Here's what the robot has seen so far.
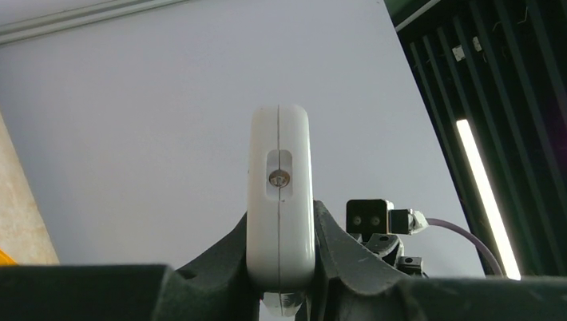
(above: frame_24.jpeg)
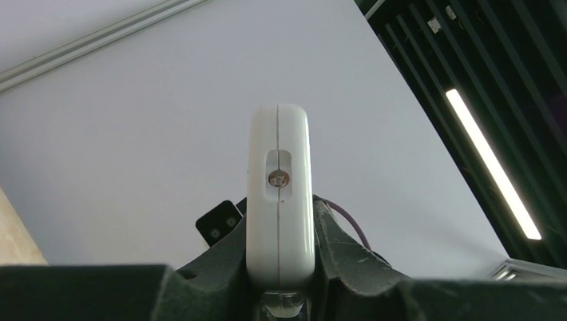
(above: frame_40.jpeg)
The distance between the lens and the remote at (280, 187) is 9 cm.
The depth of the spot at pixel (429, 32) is 221 cm.
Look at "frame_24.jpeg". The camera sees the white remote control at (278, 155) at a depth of 10 cm.
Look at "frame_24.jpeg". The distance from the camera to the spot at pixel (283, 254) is 8 cm.
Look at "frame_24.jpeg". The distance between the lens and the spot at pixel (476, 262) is 94 cm.
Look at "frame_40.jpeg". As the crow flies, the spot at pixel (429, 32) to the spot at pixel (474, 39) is 33 cm.
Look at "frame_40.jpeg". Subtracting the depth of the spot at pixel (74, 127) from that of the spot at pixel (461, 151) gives 182 cm.
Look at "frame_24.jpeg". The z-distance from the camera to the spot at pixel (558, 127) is 179 cm.
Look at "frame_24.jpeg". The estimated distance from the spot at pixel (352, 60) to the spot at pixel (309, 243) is 88 cm.
